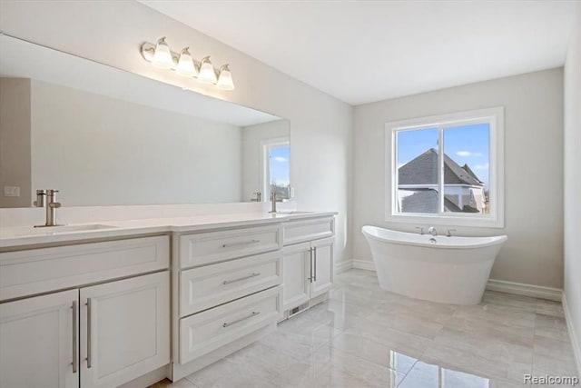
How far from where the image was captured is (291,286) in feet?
8.78

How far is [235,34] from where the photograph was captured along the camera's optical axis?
259 centimetres

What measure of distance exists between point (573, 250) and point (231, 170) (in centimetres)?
272

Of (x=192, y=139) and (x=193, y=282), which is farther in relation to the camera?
(x=192, y=139)

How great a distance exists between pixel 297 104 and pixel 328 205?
1.32m

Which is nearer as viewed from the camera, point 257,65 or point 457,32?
point 457,32

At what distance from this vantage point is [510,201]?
347 centimetres

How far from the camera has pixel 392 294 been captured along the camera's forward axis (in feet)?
11.1

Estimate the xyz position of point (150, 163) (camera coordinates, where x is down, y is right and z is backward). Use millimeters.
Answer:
(-217, -987, -2271)

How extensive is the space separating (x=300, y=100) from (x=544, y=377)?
3.06 metres

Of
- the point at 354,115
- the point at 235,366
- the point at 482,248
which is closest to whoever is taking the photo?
the point at 235,366

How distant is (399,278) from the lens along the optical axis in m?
3.38

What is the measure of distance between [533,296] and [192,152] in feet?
11.9

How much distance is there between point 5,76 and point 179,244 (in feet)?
4.12

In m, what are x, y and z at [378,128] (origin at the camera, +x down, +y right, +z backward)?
(-0.90, 1.20, -4.42)

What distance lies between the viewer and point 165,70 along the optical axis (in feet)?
7.66

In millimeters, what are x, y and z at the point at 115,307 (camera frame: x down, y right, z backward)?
(550, -848, -1565)

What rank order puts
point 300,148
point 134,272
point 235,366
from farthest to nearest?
point 300,148
point 235,366
point 134,272

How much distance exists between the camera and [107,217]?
2.04m

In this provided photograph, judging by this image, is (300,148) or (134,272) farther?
(300,148)

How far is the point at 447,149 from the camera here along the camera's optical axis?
3.98 m

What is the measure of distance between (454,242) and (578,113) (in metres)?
1.95

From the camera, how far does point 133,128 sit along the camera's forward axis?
220 centimetres
